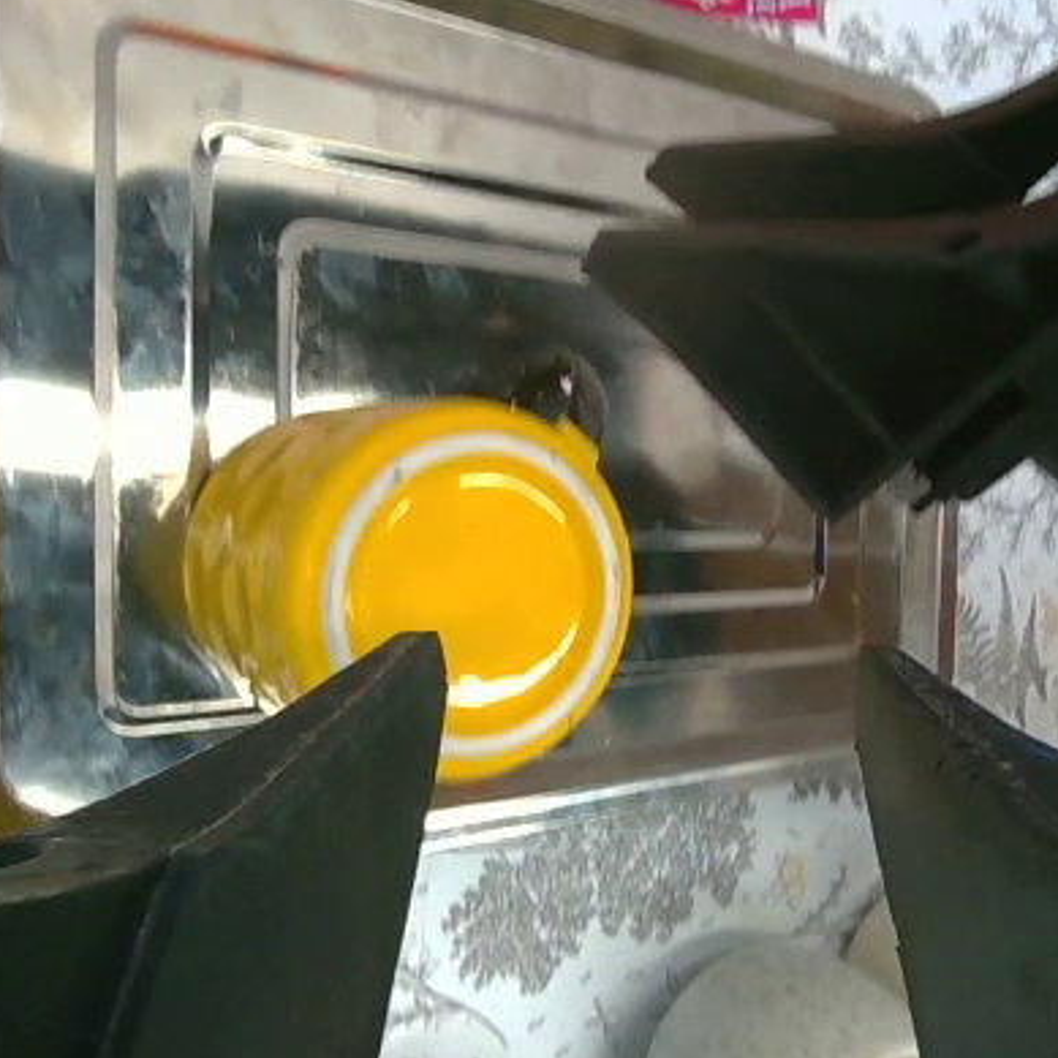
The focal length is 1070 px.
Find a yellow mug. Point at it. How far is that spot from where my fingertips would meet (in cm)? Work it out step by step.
Where the fingertips would meet: pixel (646, 661), depth: about 14.9 cm
Yellow mug: pixel (455, 515), depth: about 22.4 cm
Ahead = object depth - fingertip depth = 22.4 - 14.9 = 7.5 cm
Right of the fingertips: about -4.1 cm
Down from the fingertips: about -2.1 cm
Straight-line distance = sqrt(ahead^2 + right^2 + down^2) = sqrt(7.5^2 + (-4.1)^2 + (-2.1)^2) = 8.8 cm
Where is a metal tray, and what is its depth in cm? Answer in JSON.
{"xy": [257, 148], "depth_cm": 28.0}
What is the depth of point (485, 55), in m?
0.315
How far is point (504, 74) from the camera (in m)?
0.318
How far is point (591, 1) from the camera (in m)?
0.323
